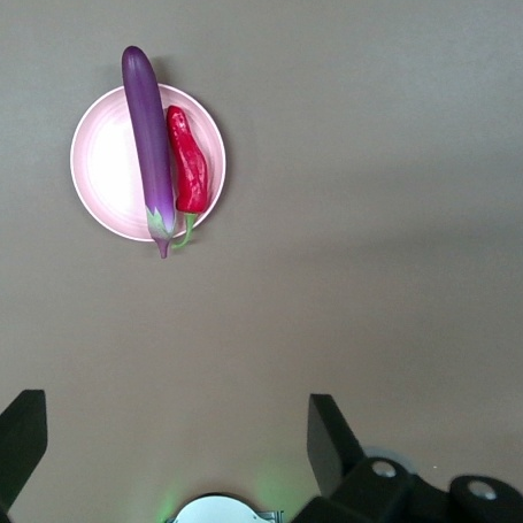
Input: how much left or right till im lined up with the purple eggplant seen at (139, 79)
[cm] Digits only. Positive means right.
Output: -6.5
Input: you're the gripper. is the red chili less than 23 centimeters from your fingertips?
Output: no
Input: What distance is the purple eggplant from the camera at, in cm? Digits only.
Output: 50.3
